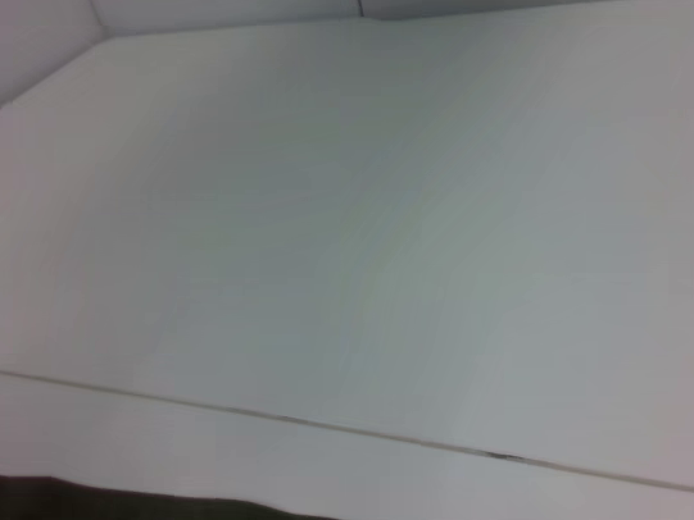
From this vantage point, how far off is point (148, 203)?
65.8 centimetres
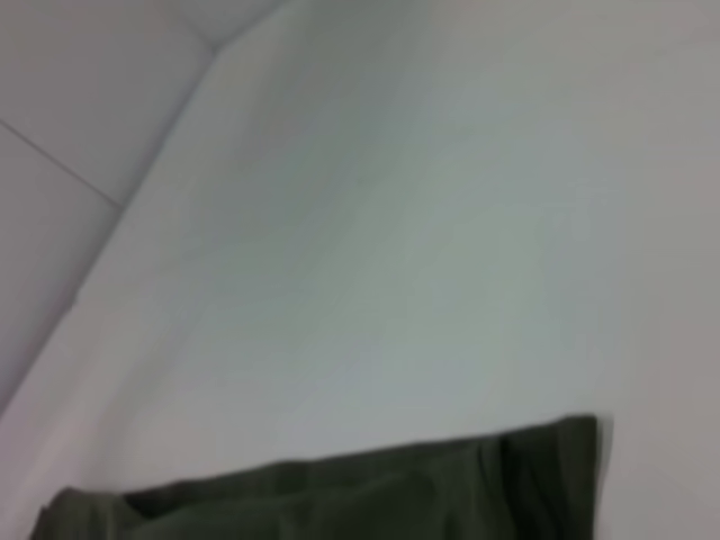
From this vantage point, how far off is point (549, 374)?
34.4 centimetres
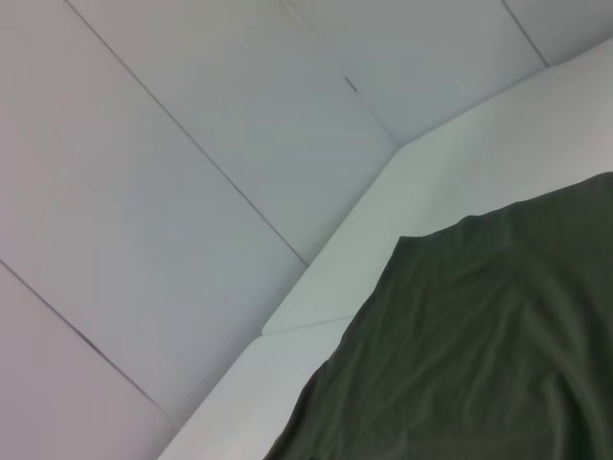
From this vantage point, how far off is point (147, 266)?
102.3 centimetres
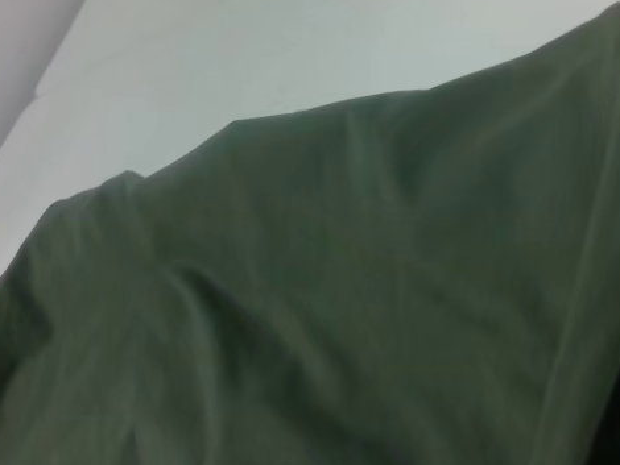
From this vantage point, how far off is point (227, 102)?
55.3 centimetres
